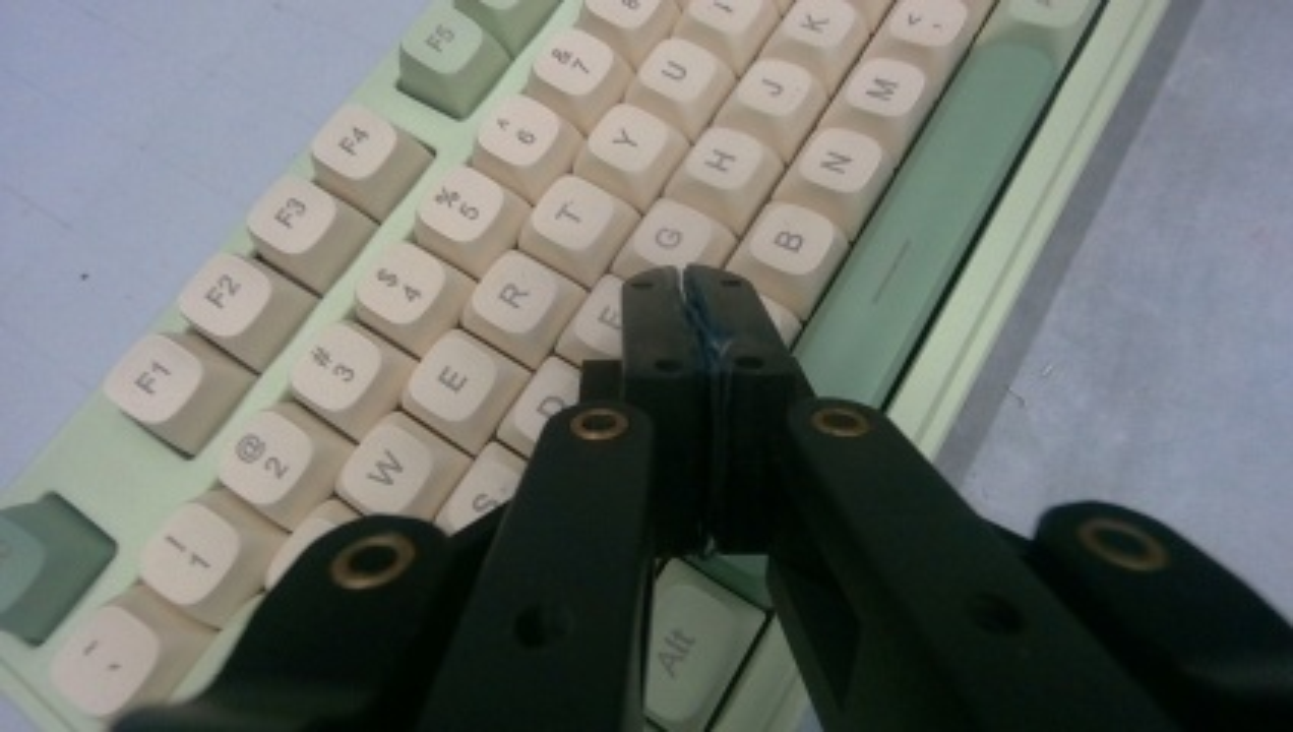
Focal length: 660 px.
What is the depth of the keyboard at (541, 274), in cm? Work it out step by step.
True size ≈ 21.8 cm
Opposite edges: (62, 433), (1124, 82)
Apparent size = √((1124 - 62)² + (433 - 82)²) = 1119 px
Distance from the camera = focal length × true size / apparent size = 660 × 21.8 / 1119 = 12.9 cm
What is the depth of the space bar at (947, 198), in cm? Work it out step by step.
True size ≈ 1.7 cm
Opposite edges: (900, 172), (983, 218)
Apparent size = √((983 - 900)² + (218 - 172)²) = 95 px
Distance from the camera = focal length × true size / apparent size = 660 × 1.7 / 95 = 11.8 cm
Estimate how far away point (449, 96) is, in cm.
13.7
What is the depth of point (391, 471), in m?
0.112
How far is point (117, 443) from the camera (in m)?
0.124
